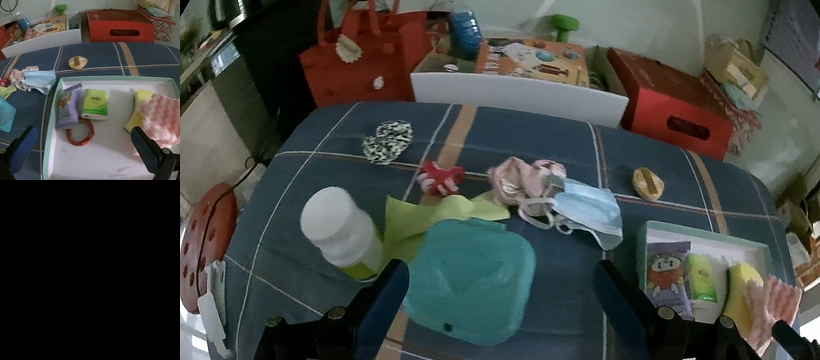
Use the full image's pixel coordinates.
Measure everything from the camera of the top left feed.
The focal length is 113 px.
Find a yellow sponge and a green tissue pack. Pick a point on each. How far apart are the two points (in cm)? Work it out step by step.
Yellow sponge: pixel (136, 100), depth ≈ 21.7 cm
Green tissue pack: pixel (95, 104), depth ≈ 21.3 cm
Gap across the image ≈ 8.7 cm
Depth gap = 21.7 - 21.3 = 0.4 cm
Straight-line distance = √(gap across the image² + depth gap²) = √(8.7² + 0.4²) = 8.7 cm
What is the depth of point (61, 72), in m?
0.32
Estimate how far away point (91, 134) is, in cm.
19.9
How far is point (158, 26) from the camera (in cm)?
43.9
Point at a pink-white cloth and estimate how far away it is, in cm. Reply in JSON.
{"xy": [165, 118], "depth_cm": 13.5}
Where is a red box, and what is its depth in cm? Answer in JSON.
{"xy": [119, 26], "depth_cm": 42.9}
